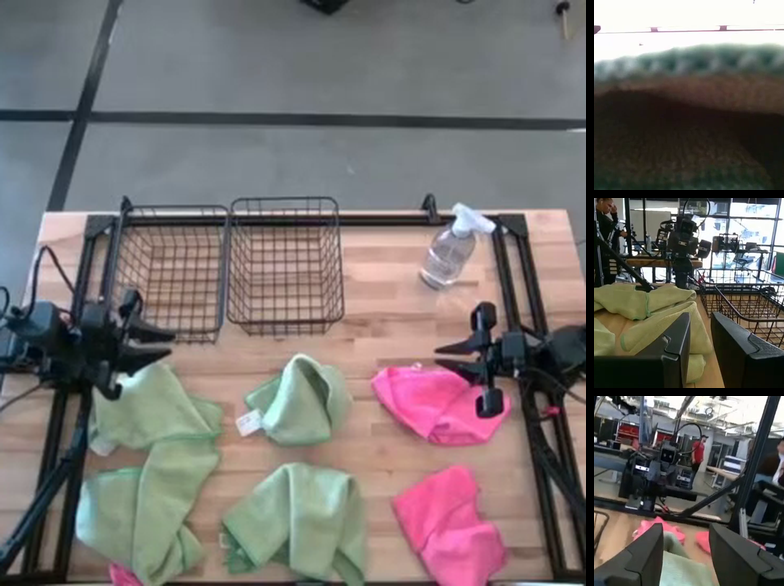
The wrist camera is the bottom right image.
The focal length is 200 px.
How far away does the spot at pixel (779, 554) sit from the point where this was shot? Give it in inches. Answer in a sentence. Measured from the camera, the spot at pixel (779, 554) is 36.7in away.
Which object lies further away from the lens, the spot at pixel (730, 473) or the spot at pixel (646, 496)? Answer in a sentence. For the spot at pixel (730, 473) versus the spot at pixel (646, 496), the deeper object is the spot at pixel (730, 473).
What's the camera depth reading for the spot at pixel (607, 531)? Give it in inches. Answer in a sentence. The camera is separated from the spot at pixel (607, 531) by 21.9in.
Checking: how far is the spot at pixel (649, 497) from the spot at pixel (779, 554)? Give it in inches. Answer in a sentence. The segment joining the spot at pixel (649, 497) and the spot at pixel (779, 554) has a length of 25.0in.
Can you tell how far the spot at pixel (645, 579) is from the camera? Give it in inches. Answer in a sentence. From the viewpoint of this photo, the spot at pixel (645, 579) is 2.4in away.
